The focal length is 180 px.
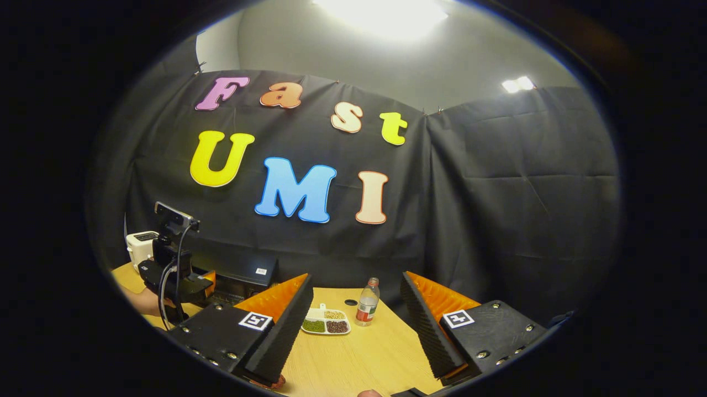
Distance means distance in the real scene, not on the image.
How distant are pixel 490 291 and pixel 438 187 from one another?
713 mm

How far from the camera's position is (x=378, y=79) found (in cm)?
111.0

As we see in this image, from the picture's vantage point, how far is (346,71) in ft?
3.38

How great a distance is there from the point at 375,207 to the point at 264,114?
0.80m

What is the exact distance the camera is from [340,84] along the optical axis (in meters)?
0.93

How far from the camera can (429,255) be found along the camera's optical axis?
0.87m

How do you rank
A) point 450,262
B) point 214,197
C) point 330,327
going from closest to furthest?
point 330,327, point 214,197, point 450,262

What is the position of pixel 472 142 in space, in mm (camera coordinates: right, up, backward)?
(687, 398, -819)

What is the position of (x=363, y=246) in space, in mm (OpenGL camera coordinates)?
(42, -239, -823)

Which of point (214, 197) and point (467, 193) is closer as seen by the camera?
point (214, 197)

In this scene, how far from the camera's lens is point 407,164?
98.6 centimetres

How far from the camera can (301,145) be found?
0.79 meters

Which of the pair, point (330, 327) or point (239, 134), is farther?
point (239, 134)

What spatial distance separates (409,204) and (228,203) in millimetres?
912

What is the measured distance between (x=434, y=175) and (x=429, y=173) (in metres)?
0.05

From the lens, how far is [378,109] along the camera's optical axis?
100.2 cm

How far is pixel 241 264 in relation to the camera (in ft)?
1.38
